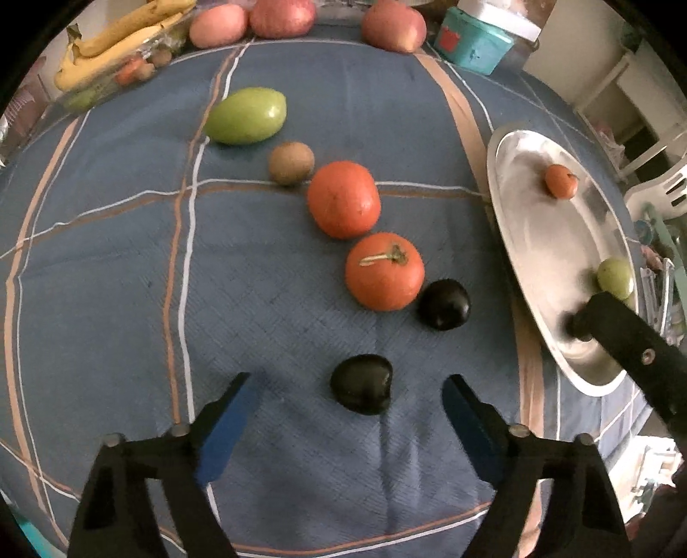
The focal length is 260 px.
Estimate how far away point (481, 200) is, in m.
0.157
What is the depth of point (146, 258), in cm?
11.5
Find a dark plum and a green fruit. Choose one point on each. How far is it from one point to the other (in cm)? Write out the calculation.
Dark plum: pixel (363, 384), depth ≈ 10.4 cm
Green fruit: pixel (246, 115), depth ≈ 11.5 cm
Difference across the image ≈ 15.5 cm
Depth difference = 11.5 − 10.4 = 1.1 cm
Total distance = √(difference across the image² + depth difference²) = √(15.5² + 1.1²) = 15.5 cm
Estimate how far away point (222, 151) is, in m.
0.134
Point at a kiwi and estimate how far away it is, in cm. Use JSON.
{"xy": [291, 162], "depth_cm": 12.2}
